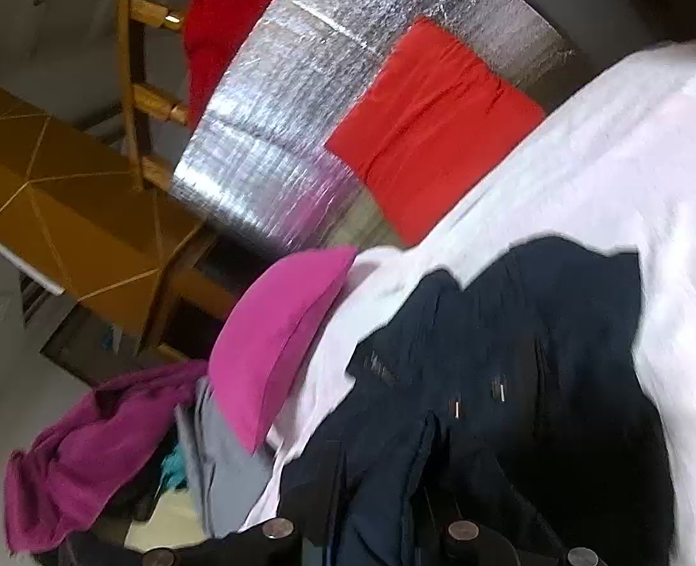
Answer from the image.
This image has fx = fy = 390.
### Depth of point <112, 458> from the viewer?
[a] 71.4 centimetres
[b] 136.0 centimetres
[c] 259.0 centimetres
[a] 71.4 centimetres

### How much more depth does point <359, 221> have than point <329, 301>?
[a] 121.4 centimetres
[b] 43.0 centimetres
[c] 203.9 centimetres
[d] 72.3 centimetres
[b] 43.0 centimetres

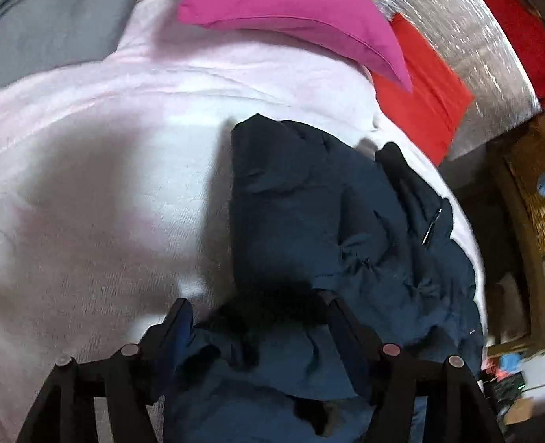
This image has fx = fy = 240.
### Depth of point <203, 317> from the viewer?
[a] 26.8 centimetres
[b] 53.3 centimetres
[c] 13.5 centimetres
[d] 6.8 centimetres
[c] 13.5 centimetres

### How much more depth does point <308, 203> have than point <101, 317>?
[a] 36.3 centimetres
[b] 8.0 centimetres
[c] 17.1 centimetres
[d] 3.8 centimetres
[b] 8.0 centimetres

